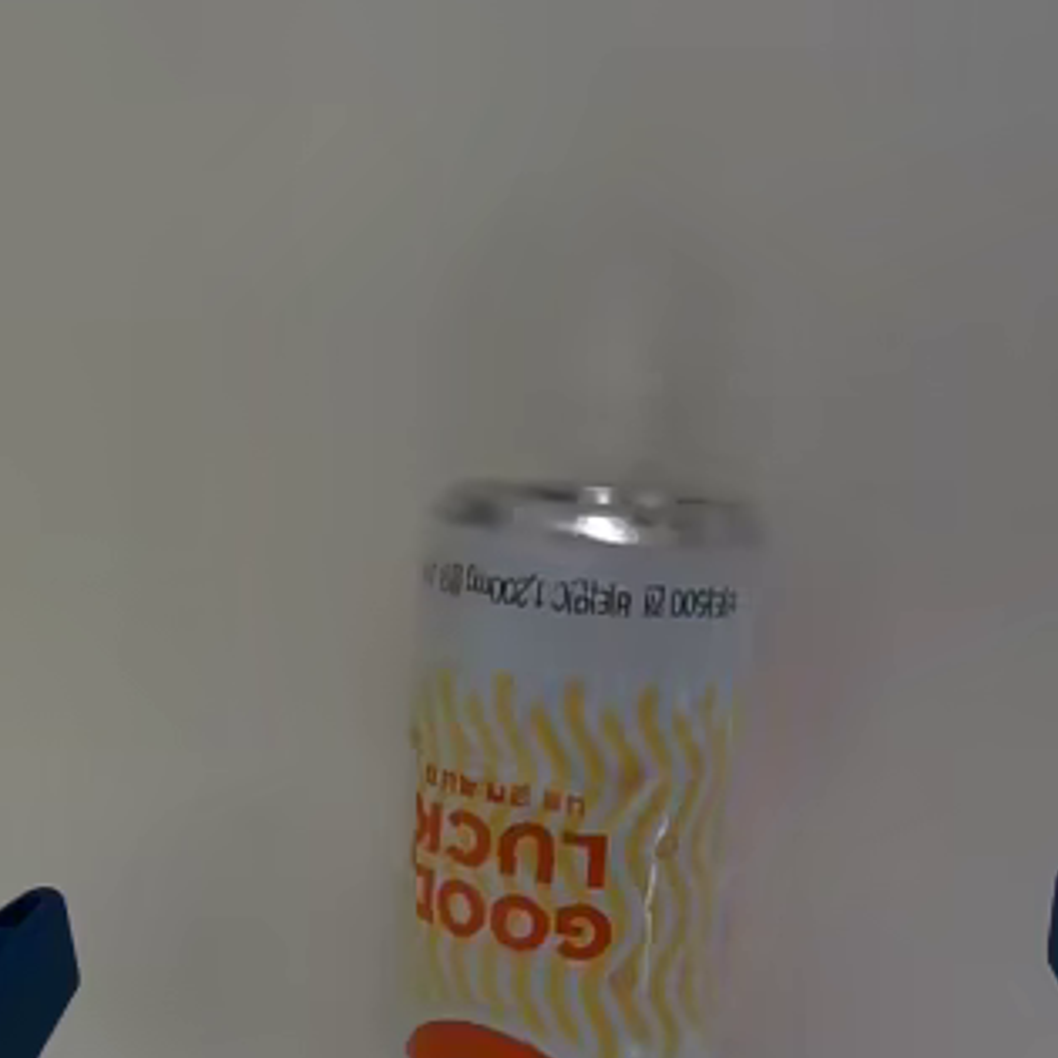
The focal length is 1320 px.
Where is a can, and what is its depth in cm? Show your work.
Position in the image: (576, 693)
Endpoints: (401, 934), (716, 955)
Size in pixels = √((716 − 401)² + (955 − 934)²) = 316 px
Physical size ≈ 4.7 cm
Distance = focal length × physical size / size in pixels = 1320 × 4.7 / 316 = 19.6 cm
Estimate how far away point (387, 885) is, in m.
0.246
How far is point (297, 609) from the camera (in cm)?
24.5
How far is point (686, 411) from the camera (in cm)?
21.8
